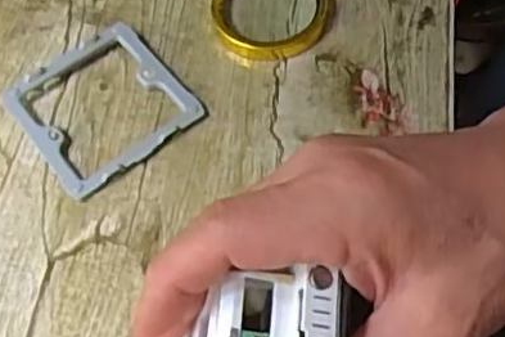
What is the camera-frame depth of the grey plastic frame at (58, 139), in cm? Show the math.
Edges: (37, 152), (164, 63)
Actual size across the line of sight ≈ 8.6 cm
Size in pixels = √((164 - 37)² + (152 - 63)²) = 155 px
Focal length ≈ 730 px
Depth = focal length × actual size / size in pixels = 730 × 8.6 / 155 = 40.5 cm
